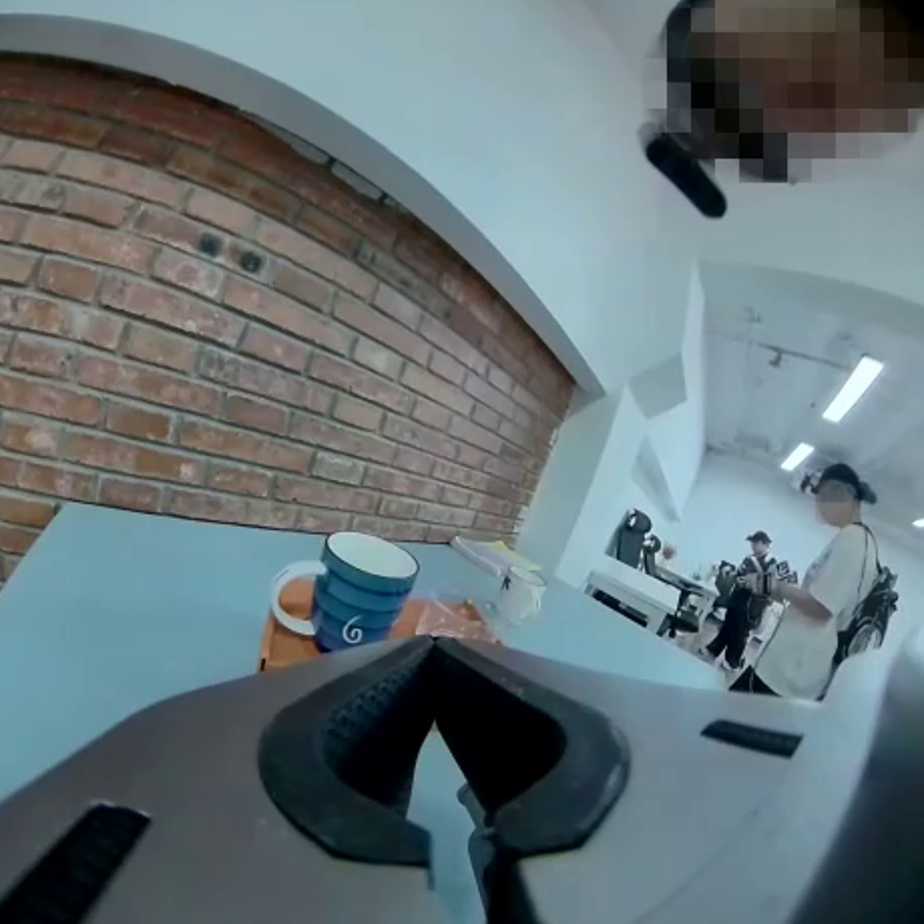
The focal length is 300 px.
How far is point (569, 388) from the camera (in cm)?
102.2
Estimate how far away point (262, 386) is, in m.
0.455
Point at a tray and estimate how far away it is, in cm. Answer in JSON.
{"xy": [284, 647], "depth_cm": 20.2}
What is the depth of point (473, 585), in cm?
65.2
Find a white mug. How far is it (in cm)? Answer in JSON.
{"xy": [521, 593], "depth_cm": 50.5}
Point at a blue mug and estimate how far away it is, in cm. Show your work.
Location: (364, 577)
Opposite edges: (292, 565), (396, 617)
Size in the image = √((396 - 292)² + (617 - 565)²) = 116 px
True size ≈ 8.3 cm
Depth = focal length · true size / size in the image = 300 · 8.3 / 116 = 21.5 cm
